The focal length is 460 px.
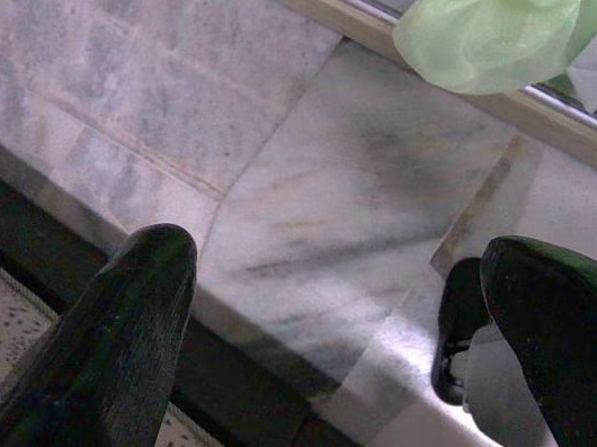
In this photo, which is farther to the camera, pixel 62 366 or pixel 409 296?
pixel 409 296

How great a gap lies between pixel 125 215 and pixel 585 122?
2.142ft

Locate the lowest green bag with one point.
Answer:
[490, 21]

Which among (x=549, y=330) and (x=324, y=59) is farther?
(x=324, y=59)

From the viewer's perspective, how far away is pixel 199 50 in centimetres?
68.1

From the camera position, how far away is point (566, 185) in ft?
1.840

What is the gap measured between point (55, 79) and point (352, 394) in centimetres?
67.4

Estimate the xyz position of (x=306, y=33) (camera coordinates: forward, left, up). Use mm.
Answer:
(631, -12, 263)

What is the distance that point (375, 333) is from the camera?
0.627 metres

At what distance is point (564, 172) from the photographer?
0.560 metres

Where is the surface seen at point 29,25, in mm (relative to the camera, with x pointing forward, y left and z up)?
(768, 443, 327)

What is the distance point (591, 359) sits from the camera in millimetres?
68

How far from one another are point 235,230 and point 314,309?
163mm

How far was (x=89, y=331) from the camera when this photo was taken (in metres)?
0.064

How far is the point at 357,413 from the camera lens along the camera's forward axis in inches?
24.84

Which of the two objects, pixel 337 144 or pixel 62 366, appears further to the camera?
pixel 337 144

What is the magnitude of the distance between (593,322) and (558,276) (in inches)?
0.40

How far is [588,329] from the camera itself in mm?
68
